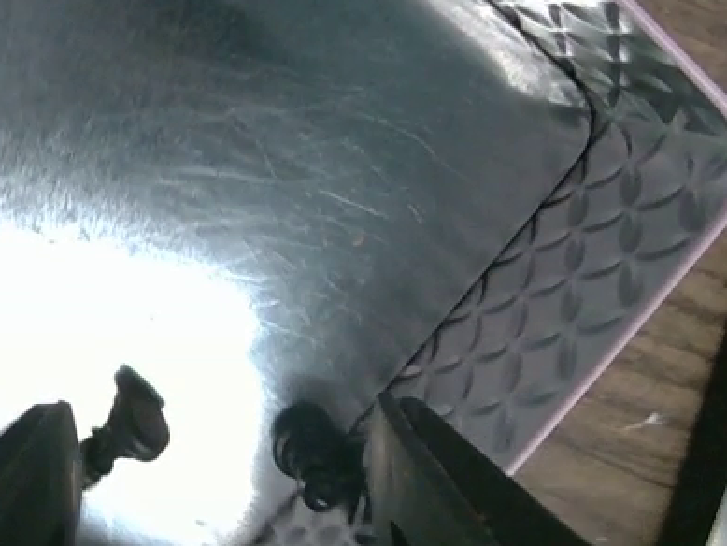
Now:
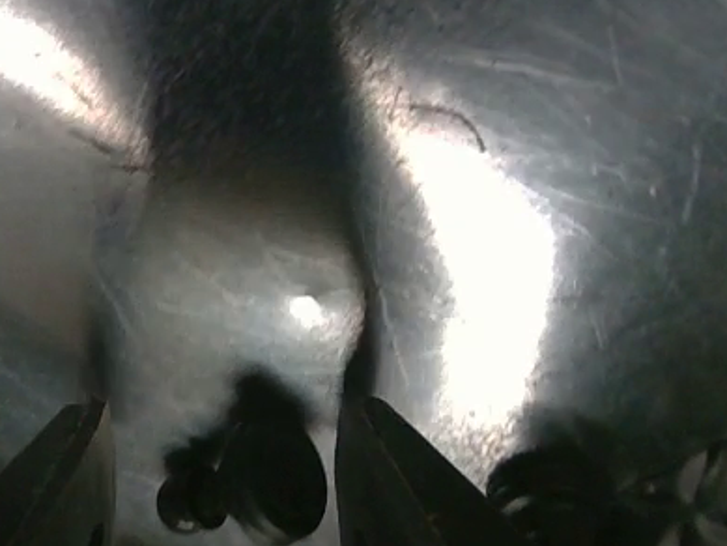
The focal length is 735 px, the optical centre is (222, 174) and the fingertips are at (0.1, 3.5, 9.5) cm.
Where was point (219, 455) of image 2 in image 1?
[108, 423]
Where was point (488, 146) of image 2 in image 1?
[224, 214]
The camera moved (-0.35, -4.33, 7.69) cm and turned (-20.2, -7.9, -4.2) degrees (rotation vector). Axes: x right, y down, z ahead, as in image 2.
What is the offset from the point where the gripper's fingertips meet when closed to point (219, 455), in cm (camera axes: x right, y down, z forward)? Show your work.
In image 1: (108, 423)
Lens distortion: small
Without the rotation = (108, 423) rotated by (20.2, 7.9, 4.2) degrees = (207, 149)
Disparity in y = 149 - 455 = -306 px
Pixels from centre = 149 - 174 = -25 px
Depth = (focal length · move down - pixels from centre · move ahead) / disparity = (735 · (-4.33) - (-25) · 7.69) / (-306) = (-3182.55 - (-192.25)) / (-306) = -2990.3 / (-306) = 9.8 cm
Right of the camera = (x - centre x) · depth / focal length = (219 - 222) · 9.8 / 735 = 0.0 cm
Down from the camera = (y - centre y) · depth / focal length = (455 - 174) · 9.8 / 735 = 3.7 cm
From the fingertips = (right, down, depth) - fingertips = (0.0, 3.7, 9.8) - (0.1, 3.5, 9.5) = (-0.1, 0.2, 0.3) cm
Between the fingers? yes
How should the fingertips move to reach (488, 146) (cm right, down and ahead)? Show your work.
In image 1: (224, 214)
Lens distortion: small
Without the rotation = (224, 214) rotated by (20.2, 7.9, 4.2) degrees = (336, -49)
Disparity in y = -49 - 146 = -195 px
Pixels from centre = -49 - 174 = -223 px
Depth = (focal length · move down - pixels from centre · move ahead) / disparity = (735 · (-4.33) - (-223) · 7.69) / (-195) = (-3182.55 - (-1714.87)) / (-195) = -1467.68 / (-195) = 7.5 cm
Right of the camera = (x - centre x) · depth / focal length = (488 - 222) · 7.5 / 735 = 2.7 cm
Down from the camera = (y - centre y) · depth / focal length = (146 - 174) · 7.5 / 735 = -0.3 cm
From the fingertips = (right, down, depth) - fingertips = (2.7, -0.3, 7.5) - (0.1, 3.5, 9.5) = (2.6, -3.8, -2.0) cm
Between the fingers? no
